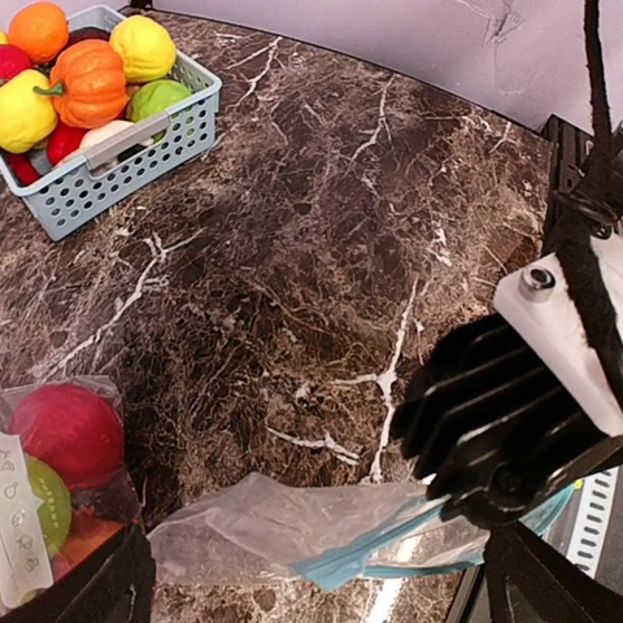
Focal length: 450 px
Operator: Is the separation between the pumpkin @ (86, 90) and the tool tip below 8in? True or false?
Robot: False
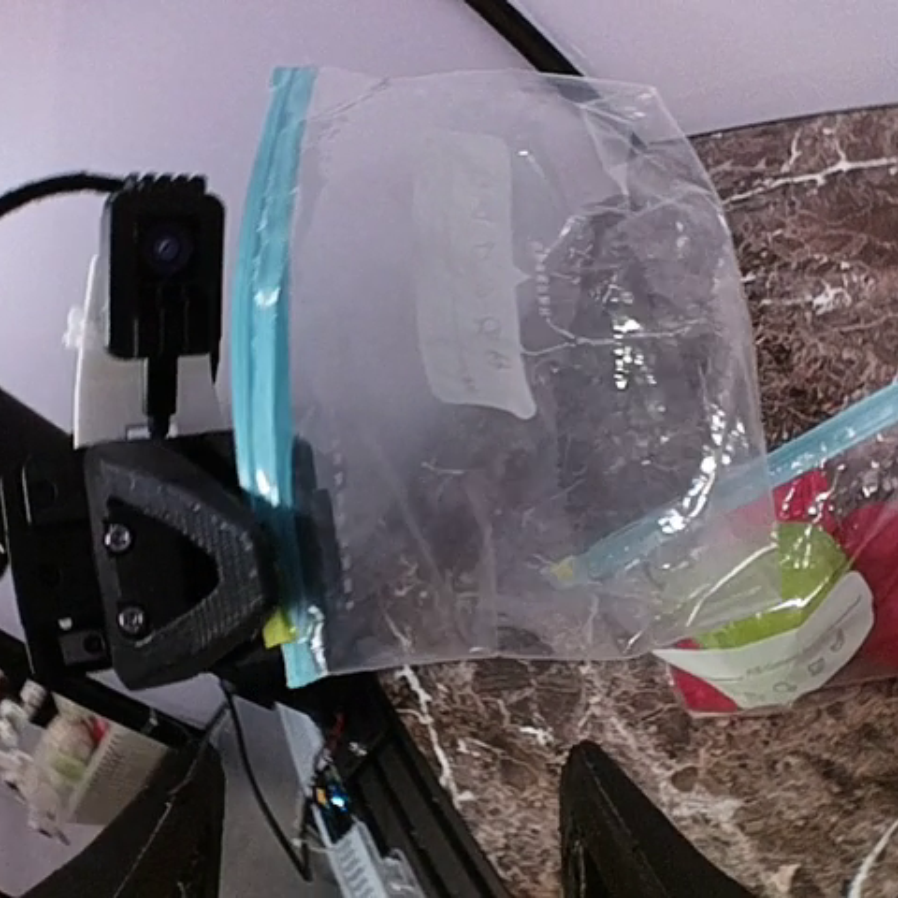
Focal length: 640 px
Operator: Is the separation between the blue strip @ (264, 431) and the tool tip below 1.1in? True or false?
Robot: False
